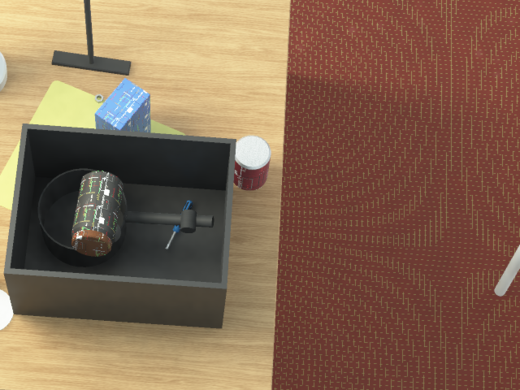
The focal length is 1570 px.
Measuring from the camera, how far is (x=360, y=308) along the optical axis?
3.93 metres

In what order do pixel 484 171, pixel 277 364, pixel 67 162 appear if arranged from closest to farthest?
pixel 67 162, pixel 277 364, pixel 484 171

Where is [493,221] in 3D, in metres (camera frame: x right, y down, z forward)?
(0.601, 0.068, 4.048)

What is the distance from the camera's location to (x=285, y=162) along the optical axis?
13.381ft

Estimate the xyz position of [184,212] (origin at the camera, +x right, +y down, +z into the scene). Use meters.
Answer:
(-0.142, 0.033, 2.977)

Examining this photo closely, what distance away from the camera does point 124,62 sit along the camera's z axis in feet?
10.61

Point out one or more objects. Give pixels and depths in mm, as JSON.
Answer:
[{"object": "can", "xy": [251, 162], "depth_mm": 3051}]

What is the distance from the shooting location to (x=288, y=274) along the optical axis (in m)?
3.95

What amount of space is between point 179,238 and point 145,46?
437 millimetres

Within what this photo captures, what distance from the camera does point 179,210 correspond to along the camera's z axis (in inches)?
122.72

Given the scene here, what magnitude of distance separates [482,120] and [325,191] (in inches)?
18.63

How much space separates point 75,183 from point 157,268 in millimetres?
232

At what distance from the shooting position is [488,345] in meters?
3.91

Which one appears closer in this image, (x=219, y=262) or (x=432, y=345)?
(x=219, y=262)

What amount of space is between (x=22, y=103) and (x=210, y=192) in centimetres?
42.9

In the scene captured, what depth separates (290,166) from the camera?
4075 millimetres

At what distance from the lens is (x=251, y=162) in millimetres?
3052

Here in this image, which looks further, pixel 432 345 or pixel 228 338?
pixel 432 345
